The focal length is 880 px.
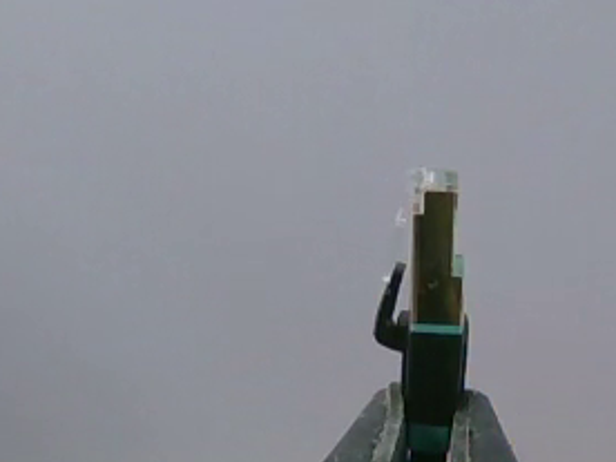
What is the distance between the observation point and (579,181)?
0.638 meters

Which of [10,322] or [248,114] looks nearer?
[248,114]

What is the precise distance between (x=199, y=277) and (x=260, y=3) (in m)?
0.252

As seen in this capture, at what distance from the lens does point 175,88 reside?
0.748m

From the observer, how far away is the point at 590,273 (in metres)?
0.661

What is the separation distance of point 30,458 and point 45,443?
0.121ft

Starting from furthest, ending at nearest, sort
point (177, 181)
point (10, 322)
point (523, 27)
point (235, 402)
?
point (10, 322), point (235, 402), point (177, 181), point (523, 27)

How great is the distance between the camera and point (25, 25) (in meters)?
0.782

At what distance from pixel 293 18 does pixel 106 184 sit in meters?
0.238

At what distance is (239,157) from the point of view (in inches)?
29.42

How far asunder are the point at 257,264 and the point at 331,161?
124mm

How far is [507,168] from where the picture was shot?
2.156 feet

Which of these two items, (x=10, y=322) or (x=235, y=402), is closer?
(x=235, y=402)

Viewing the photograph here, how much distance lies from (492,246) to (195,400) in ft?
1.151

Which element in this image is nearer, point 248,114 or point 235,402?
point 248,114

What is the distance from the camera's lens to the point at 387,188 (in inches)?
27.72

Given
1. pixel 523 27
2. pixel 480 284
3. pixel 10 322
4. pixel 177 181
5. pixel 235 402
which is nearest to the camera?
pixel 523 27

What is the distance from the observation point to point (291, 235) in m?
0.757

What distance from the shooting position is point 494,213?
2.212ft

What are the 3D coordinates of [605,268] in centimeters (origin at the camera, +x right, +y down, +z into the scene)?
(22.9, 2.8, 65.4)

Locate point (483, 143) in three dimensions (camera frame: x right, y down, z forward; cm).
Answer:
(13.2, -6.6, 65.8)

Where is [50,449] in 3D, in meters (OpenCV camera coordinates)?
(-0.273, 0.236, 0.982)

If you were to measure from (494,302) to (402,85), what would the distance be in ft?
0.616
